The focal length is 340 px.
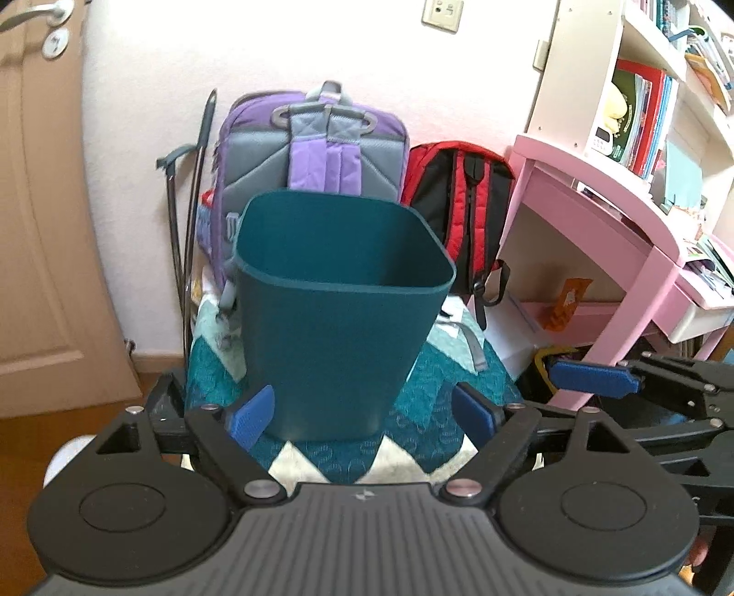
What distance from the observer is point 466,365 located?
0.636 m

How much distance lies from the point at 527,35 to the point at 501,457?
2.814ft

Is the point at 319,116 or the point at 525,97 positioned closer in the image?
the point at 319,116

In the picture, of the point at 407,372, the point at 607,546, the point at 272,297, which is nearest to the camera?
the point at 607,546

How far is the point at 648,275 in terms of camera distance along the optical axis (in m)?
0.390

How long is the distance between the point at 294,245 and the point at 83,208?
453 mm

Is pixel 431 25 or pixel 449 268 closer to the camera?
pixel 449 268

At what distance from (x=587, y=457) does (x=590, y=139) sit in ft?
2.309

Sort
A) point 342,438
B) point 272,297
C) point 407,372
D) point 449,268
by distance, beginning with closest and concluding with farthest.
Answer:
point 272,297
point 449,268
point 407,372
point 342,438

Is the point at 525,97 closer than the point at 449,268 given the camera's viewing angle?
No

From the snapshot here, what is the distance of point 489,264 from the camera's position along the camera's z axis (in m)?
0.758

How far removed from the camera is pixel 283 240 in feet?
1.512

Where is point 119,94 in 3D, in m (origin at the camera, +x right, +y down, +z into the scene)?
(-0.471, -0.405, 0.442)

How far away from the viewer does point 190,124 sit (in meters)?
0.536

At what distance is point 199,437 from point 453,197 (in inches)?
27.09

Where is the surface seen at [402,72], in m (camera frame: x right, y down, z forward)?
(0.080, -0.460, 0.566)

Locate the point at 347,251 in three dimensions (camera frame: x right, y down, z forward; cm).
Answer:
(-2.2, -7.7, 49.6)

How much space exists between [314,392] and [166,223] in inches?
21.42

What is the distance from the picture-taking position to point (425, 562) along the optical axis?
3.8 cm

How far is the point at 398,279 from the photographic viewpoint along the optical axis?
48.2 cm

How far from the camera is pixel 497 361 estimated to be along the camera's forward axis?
65.6 centimetres

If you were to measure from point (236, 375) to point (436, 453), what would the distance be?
340 mm

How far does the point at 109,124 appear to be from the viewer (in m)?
0.472
